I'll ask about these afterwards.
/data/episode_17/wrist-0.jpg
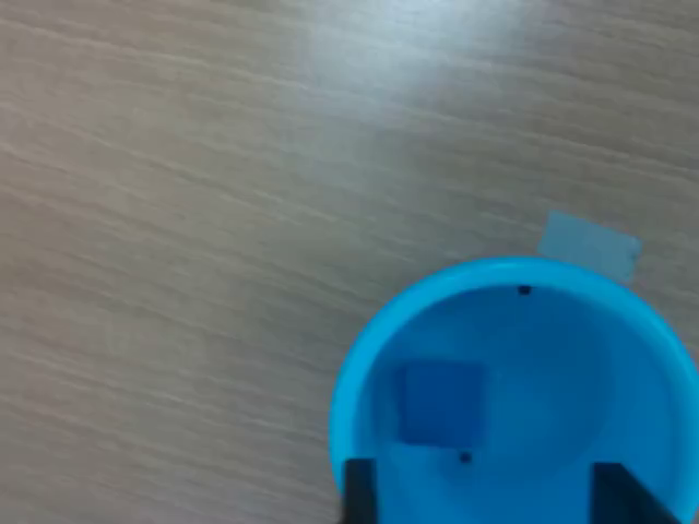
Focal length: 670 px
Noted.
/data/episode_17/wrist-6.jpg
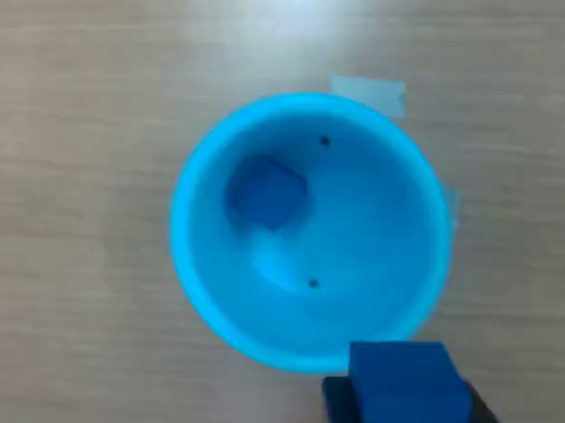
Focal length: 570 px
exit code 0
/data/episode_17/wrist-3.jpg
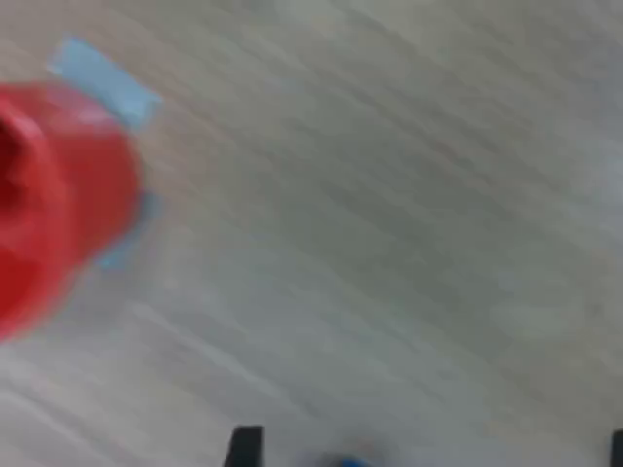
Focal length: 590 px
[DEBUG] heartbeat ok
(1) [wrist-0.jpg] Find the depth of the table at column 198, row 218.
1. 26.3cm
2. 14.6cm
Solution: 1. 26.3cm
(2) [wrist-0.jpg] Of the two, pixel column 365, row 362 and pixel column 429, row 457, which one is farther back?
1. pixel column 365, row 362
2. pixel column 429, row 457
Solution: 2. pixel column 429, row 457
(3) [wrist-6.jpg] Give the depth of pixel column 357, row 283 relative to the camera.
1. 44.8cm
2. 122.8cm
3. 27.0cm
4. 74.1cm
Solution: 3. 27.0cm
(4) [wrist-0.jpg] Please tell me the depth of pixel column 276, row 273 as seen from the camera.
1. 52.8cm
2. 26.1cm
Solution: 2. 26.1cm
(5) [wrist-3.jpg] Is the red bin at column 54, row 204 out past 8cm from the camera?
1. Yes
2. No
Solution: 1. Yes
